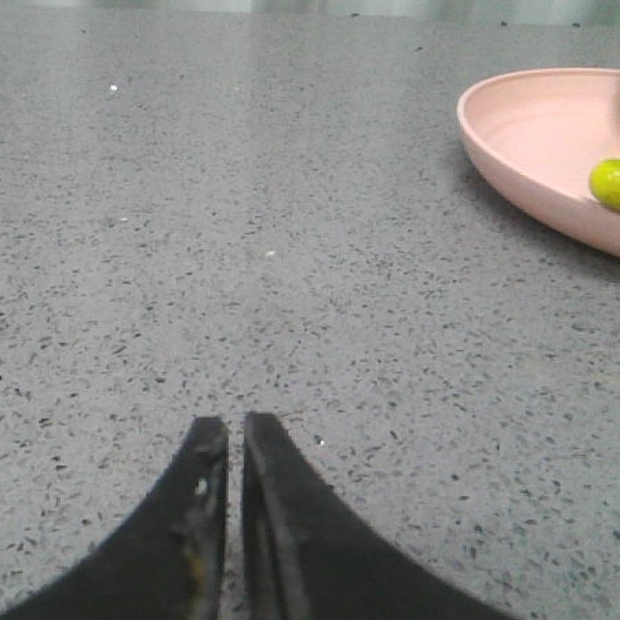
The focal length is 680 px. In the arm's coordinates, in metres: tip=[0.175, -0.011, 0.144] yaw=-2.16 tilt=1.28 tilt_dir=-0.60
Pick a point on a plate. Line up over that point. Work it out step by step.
Plate: at (538, 127)
Where the gripper would land: (215, 612)
Gap right in the picture ≈ 0.161 m
Gap up in the picture ≈ 0.266 m
Picture right, in the arm's axes = (cos(yaw), sin(yaw)) = (cos(-2.16), sin(-2.16)) = (-0.556, -0.831)
Picture up, in the arm's axes = (-sin(yaw), cos(yaw)) = (0.831, -0.556)
Move = gap right × picture right + gap up × picture up = 0.161 × (-0.556, -0.831) + 0.266 × (0.831, -0.556) = (0.132, -0.282) m
Goal = tip + move = (0.175, -0.011) + (0.132, -0.282) = (0.307, -0.293) m
Distance to move = √(0.132² + (-0.282)²) = 0.311 m
Already lined up (within 0.02 m)? 0.311 ≥ 0.02, so no
